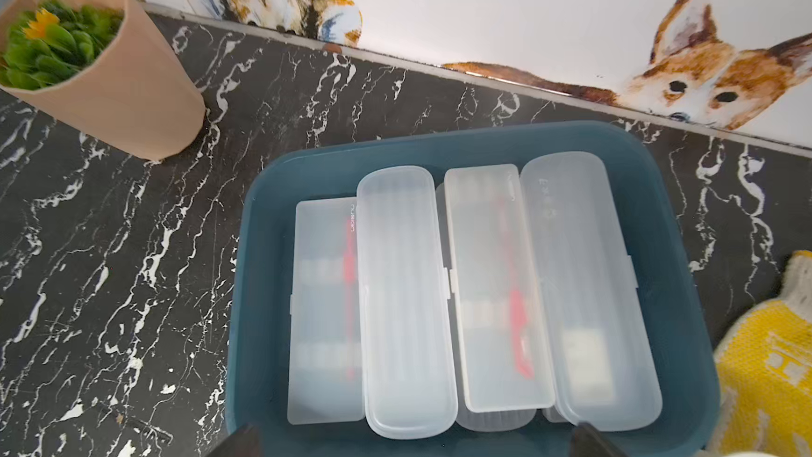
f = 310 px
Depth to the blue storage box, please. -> 26.9cm.
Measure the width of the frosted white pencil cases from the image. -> 7.5cm.
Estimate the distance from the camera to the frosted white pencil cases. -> 27.0cm.
